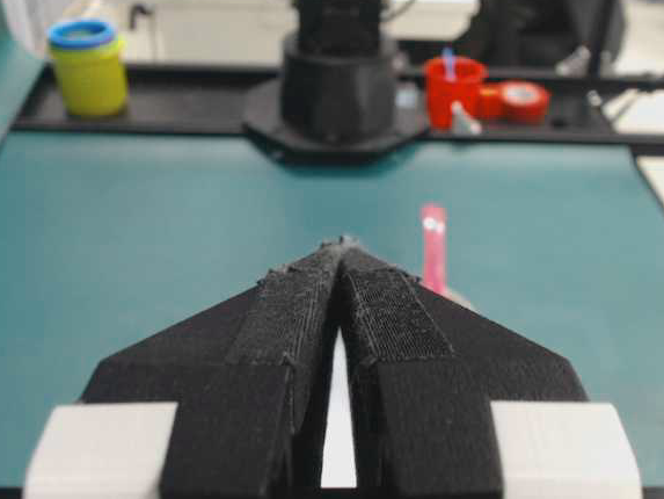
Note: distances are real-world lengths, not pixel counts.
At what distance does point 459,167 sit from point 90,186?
0.35 metres

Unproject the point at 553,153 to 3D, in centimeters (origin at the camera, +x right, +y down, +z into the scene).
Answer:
(22.6, -9.8, 75.3)

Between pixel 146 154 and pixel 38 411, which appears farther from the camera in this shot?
pixel 146 154

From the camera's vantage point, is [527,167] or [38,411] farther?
[527,167]

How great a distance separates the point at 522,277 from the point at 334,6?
298mm

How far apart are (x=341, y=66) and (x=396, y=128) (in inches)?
3.73

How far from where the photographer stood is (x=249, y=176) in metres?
0.69

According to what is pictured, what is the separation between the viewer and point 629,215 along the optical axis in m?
0.66

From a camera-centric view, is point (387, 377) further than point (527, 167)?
No

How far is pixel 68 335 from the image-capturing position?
51.4cm

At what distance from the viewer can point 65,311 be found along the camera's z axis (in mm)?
533

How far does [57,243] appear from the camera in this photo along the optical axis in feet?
1.96

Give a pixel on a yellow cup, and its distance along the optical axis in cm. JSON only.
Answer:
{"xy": [89, 70], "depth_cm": 74.8}

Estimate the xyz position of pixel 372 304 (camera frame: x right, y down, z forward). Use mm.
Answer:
(5, 6, 87)

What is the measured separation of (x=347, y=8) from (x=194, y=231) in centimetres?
24.8

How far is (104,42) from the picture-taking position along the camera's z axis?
0.76 meters

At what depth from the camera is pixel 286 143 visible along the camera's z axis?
0.71 m

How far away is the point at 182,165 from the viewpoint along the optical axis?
0.71 metres
